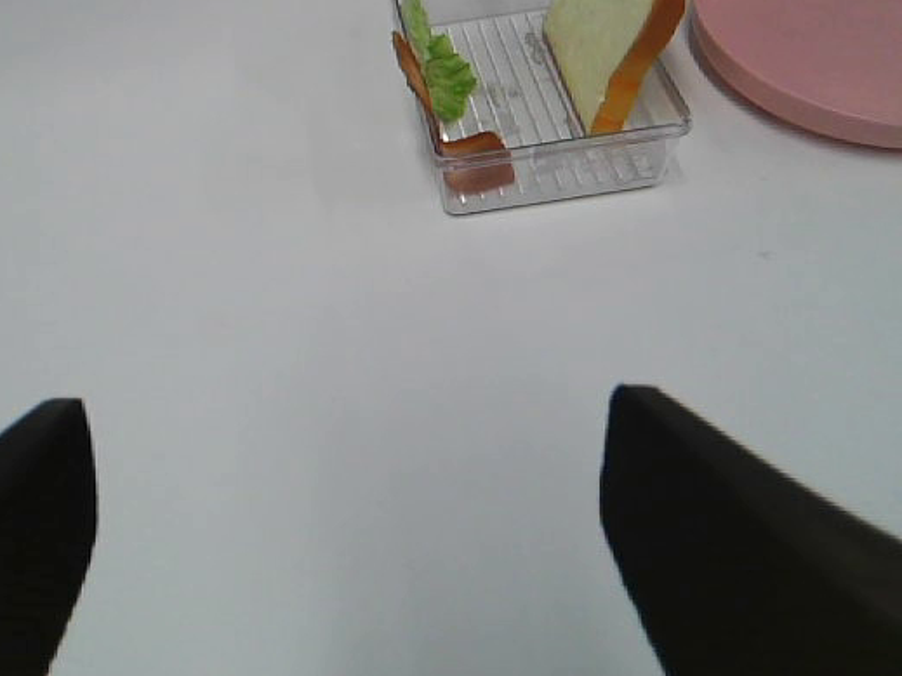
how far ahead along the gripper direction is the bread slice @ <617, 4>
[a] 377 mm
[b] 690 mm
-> [a]
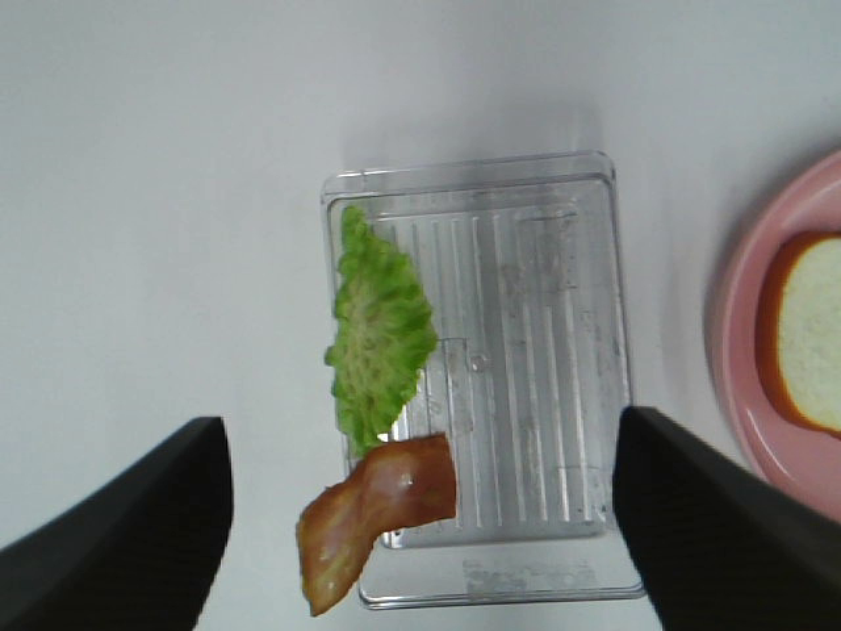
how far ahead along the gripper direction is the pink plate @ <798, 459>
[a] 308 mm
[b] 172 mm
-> [b]
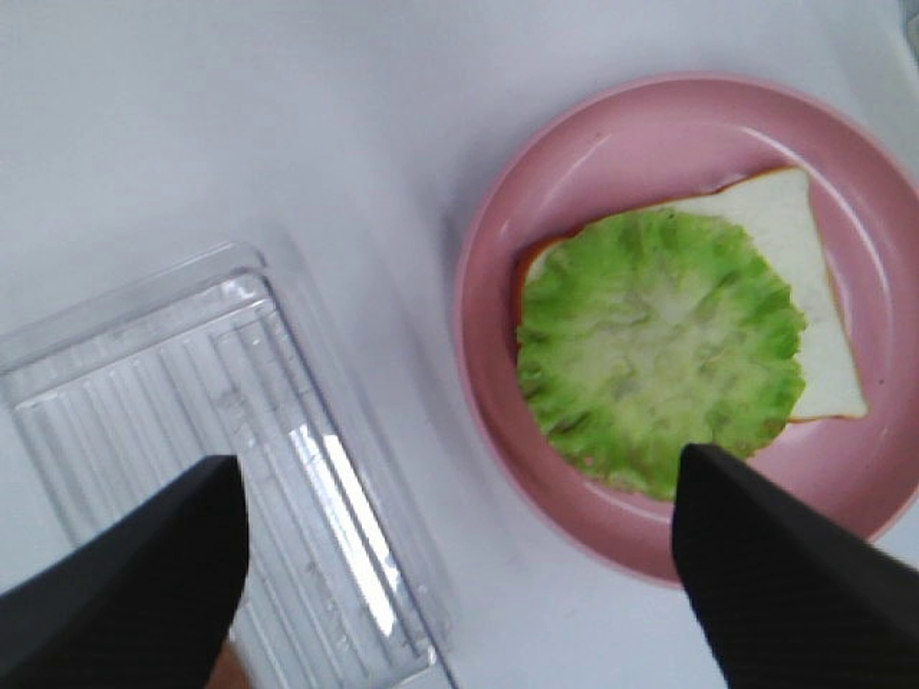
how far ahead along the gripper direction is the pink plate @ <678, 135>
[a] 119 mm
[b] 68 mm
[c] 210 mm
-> [c]
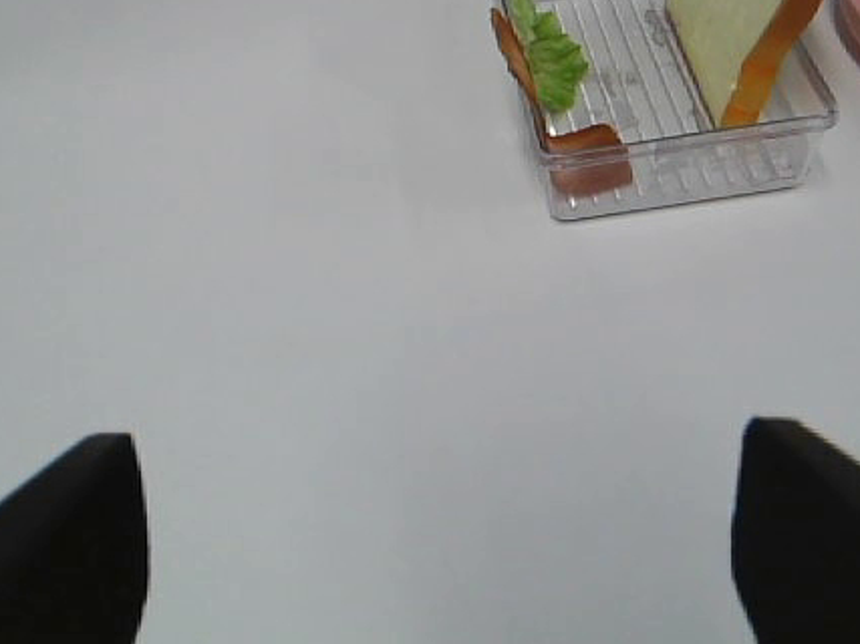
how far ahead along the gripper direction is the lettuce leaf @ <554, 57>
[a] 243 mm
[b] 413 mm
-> [b]
